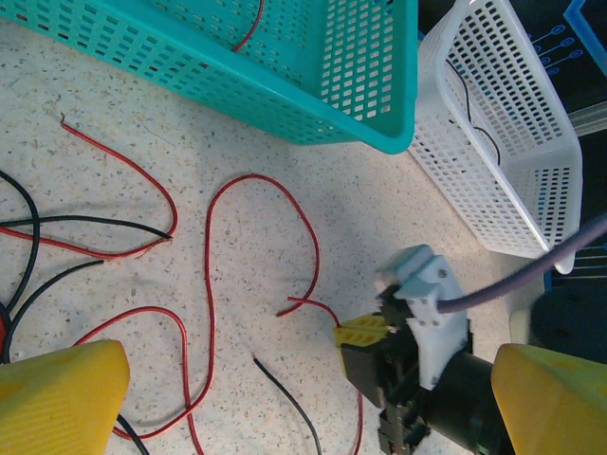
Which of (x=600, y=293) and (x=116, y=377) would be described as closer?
(x=116, y=377)

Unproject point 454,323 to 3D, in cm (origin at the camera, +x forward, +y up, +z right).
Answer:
(24.1, -6.3, 9.9)

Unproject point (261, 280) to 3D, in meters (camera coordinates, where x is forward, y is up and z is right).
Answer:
(0.316, -0.045, -0.036)

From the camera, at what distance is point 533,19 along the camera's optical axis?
1.749ft

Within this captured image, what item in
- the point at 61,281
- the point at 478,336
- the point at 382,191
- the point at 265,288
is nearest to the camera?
the point at 61,281

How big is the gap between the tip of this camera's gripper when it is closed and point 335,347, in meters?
0.28

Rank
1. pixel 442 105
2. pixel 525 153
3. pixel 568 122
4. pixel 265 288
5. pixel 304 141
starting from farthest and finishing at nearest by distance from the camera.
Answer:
pixel 525 153 > pixel 568 122 > pixel 442 105 > pixel 304 141 > pixel 265 288

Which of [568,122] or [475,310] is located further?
[568,122]

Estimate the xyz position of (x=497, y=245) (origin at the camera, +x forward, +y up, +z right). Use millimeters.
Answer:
(520, -27, 275)

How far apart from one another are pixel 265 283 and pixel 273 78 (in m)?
0.17

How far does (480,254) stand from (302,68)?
37.7 centimetres

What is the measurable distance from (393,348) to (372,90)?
0.22 m

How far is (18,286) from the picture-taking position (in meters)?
0.21

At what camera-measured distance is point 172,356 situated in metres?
0.26

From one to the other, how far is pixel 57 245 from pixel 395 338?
0.23 m

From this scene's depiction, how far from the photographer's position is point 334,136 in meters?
0.30

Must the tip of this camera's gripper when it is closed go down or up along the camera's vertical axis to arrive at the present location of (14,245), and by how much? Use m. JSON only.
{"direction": "up", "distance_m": 0.023}

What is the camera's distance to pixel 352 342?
28.7 cm

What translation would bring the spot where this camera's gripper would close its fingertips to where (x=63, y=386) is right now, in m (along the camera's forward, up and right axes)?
(-0.022, 0.003, -0.048)

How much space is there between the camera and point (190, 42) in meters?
0.19

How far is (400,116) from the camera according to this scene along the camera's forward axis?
30.2 centimetres

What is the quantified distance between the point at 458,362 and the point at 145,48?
0.916 ft

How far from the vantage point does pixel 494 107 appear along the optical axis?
0.58m

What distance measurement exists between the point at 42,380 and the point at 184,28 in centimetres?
17.8

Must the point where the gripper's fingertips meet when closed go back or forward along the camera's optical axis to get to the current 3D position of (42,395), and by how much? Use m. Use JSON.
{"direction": "back", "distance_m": 0.027}

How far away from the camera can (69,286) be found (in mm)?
231

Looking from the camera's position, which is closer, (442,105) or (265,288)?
(265,288)
